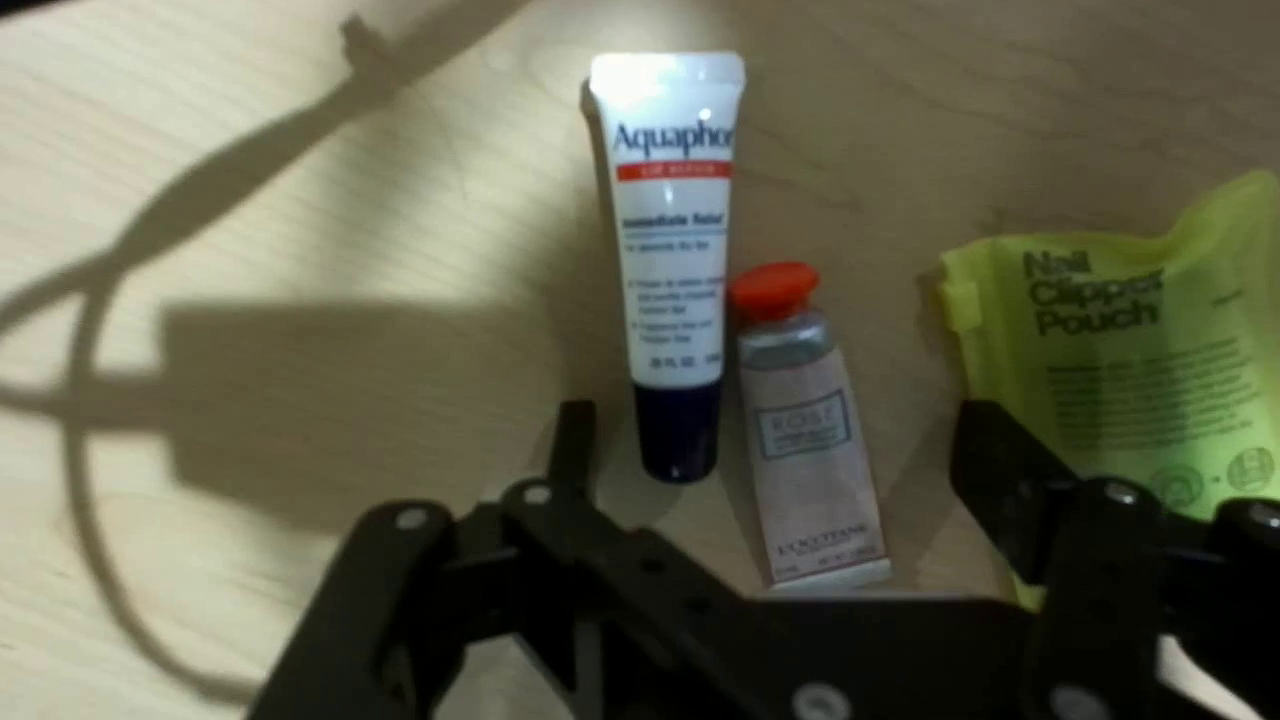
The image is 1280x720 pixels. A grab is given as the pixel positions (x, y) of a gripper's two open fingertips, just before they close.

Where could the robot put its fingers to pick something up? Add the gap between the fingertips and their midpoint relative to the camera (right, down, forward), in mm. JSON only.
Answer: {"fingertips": [[574, 387], [871, 290]], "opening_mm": 66, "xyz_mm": [16, -5, 155]}

